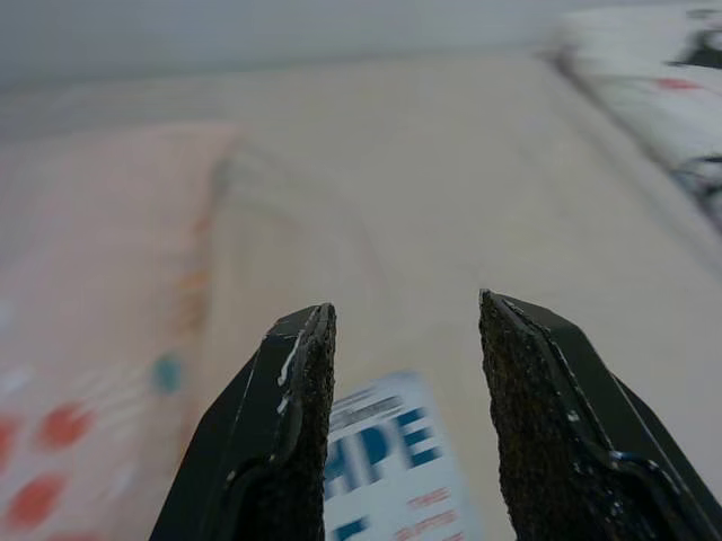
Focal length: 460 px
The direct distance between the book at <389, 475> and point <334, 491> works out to 4.3 centimeters.
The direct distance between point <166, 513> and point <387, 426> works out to 31.3 centimeters.
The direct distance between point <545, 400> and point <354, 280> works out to 41.9 centimeters.
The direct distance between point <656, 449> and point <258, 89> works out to 82.8 centimeters.
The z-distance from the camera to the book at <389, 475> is 33.7 centimeters.
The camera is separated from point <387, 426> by 35.6 centimeters.
